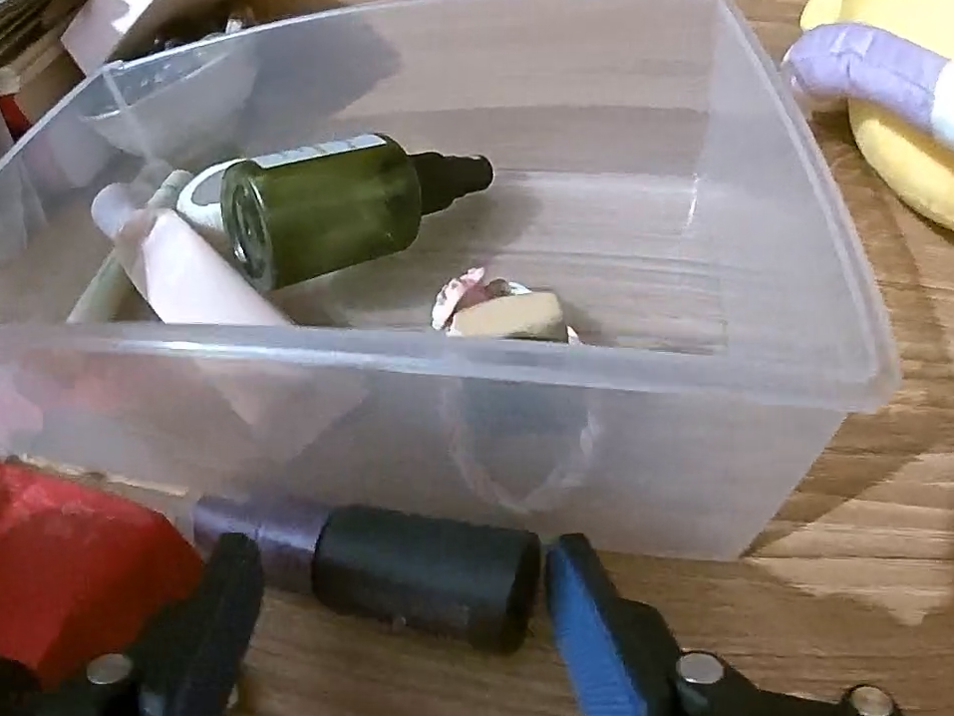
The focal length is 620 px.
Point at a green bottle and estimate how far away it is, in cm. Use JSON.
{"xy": [331, 213], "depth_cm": 17.4}
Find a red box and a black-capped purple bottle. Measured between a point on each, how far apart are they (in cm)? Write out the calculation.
Red box: pixel (42, 562), depth ≈ 13.5 cm
Black-capped purple bottle: pixel (410, 578), depth ≈ 11.9 cm
Difference across the image ≈ 9.4 cm
Depth difference = 13.5 − 11.9 = 1.6 cm
Total distance = √(difference across the image² + depth difference²) = √(9.4² + 1.6²) = 9.5 cm
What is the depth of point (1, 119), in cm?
26.2
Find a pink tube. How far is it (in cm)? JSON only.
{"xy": [201, 278], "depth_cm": 19.5}
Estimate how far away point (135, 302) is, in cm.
22.4
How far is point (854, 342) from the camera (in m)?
0.073
